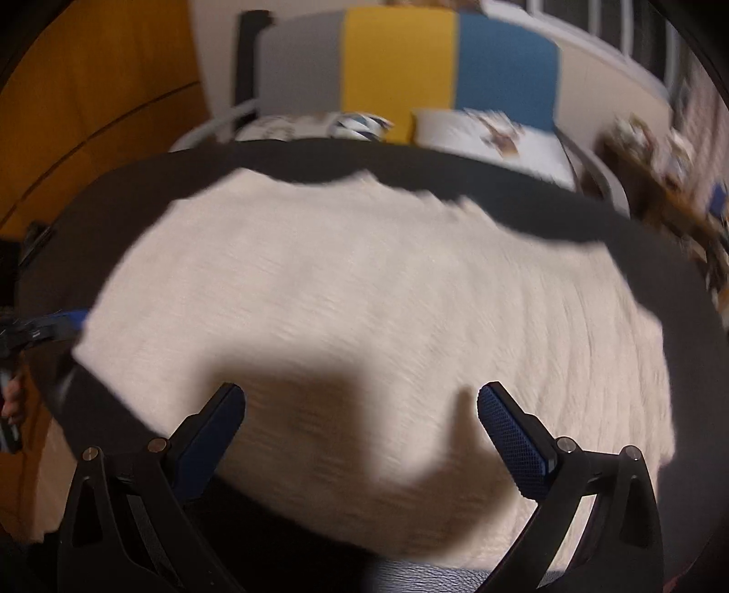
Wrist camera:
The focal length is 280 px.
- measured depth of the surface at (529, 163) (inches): 23
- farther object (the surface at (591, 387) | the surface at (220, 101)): surface at (220, 101)
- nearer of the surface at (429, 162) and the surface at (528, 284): surface at (528, 284)
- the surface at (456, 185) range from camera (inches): 12
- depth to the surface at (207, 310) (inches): 6
